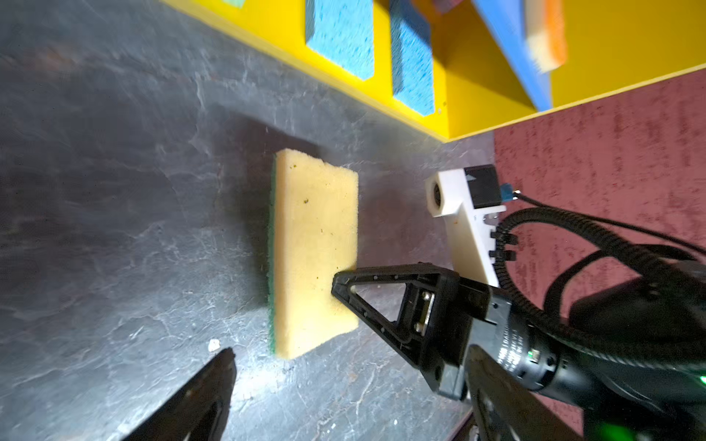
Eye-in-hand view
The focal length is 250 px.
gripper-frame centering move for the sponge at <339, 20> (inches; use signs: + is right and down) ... -0.2, -5.4
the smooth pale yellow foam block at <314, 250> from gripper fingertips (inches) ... 3.1
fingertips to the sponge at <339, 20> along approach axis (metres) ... 0.213
